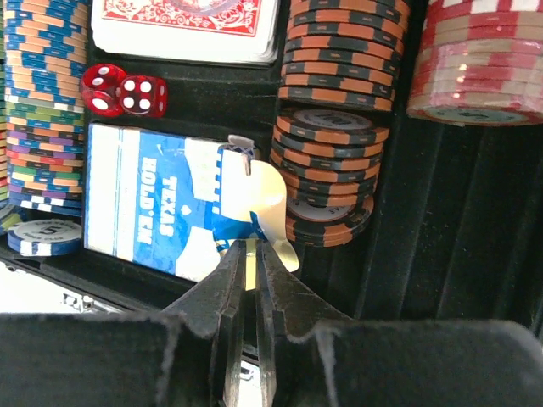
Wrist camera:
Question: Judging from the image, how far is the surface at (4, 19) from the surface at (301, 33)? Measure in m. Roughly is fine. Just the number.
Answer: 0.15

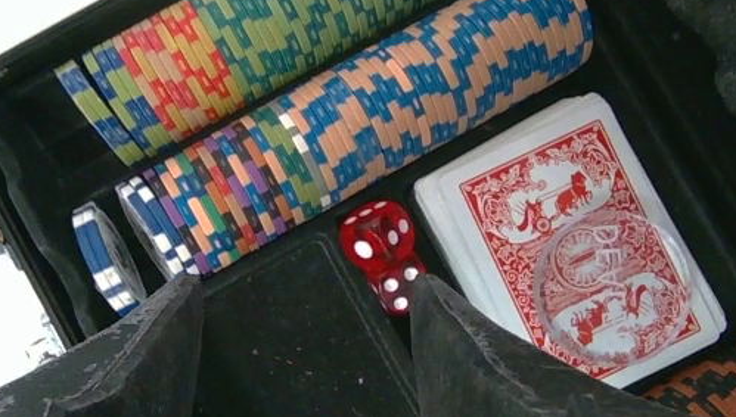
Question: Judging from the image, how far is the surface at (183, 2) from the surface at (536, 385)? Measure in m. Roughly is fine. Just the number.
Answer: 0.16

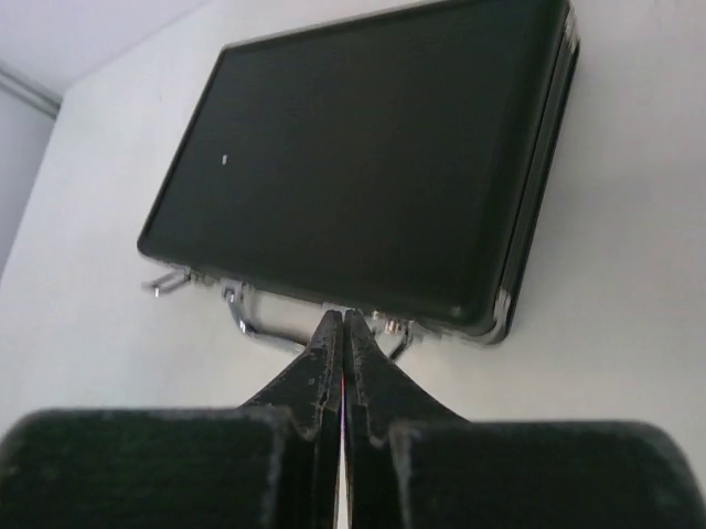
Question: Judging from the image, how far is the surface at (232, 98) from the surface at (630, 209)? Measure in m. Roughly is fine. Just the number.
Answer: 0.30

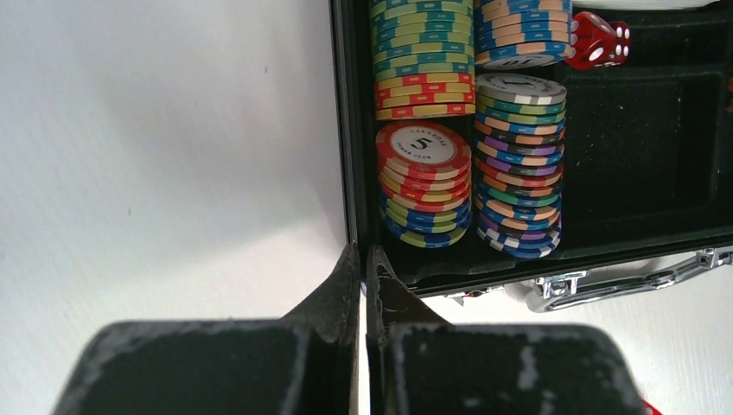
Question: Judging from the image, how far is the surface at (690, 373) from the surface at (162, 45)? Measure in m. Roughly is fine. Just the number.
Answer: 0.37

